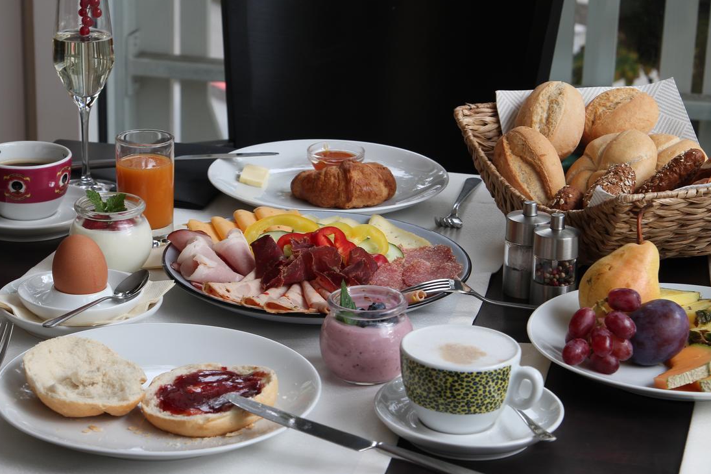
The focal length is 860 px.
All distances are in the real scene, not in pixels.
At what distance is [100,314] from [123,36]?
7.85 feet

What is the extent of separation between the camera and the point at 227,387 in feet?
2.74

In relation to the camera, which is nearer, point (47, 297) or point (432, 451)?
point (432, 451)

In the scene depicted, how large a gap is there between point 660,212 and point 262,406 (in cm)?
63

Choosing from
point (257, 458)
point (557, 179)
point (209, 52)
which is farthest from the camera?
point (209, 52)

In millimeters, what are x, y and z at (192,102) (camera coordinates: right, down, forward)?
(-631, -523, 3336)

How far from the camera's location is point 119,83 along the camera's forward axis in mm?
3281

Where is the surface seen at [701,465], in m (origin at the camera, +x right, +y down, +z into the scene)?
(0.32, 0.21, 0.79)

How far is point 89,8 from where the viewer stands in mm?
1438

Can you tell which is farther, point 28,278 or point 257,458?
point 28,278

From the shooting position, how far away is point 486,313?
113cm

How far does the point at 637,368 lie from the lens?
3.10 feet

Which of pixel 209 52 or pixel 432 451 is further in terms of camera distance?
pixel 209 52

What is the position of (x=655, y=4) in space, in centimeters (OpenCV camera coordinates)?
(98, -76, 282)

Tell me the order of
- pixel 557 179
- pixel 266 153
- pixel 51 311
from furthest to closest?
pixel 266 153
pixel 557 179
pixel 51 311

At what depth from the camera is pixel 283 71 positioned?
2254mm

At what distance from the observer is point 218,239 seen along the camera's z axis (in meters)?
1.29

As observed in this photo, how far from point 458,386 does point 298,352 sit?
291 millimetres

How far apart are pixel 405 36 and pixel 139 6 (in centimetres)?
139

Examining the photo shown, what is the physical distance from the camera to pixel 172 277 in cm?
113

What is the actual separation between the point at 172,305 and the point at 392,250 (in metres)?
0.32

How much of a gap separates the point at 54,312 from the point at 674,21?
2431 mm

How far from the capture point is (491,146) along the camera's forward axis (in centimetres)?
157
